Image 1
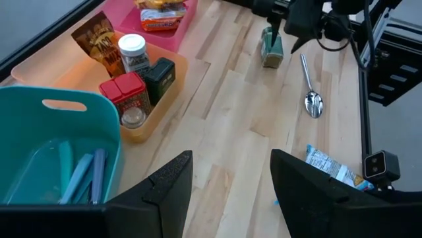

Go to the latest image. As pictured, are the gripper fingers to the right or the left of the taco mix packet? Right.
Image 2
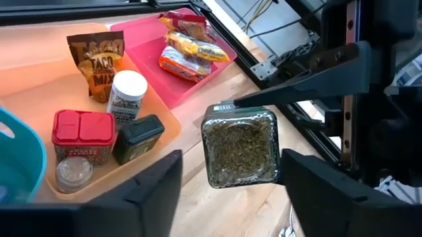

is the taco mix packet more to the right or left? Left.
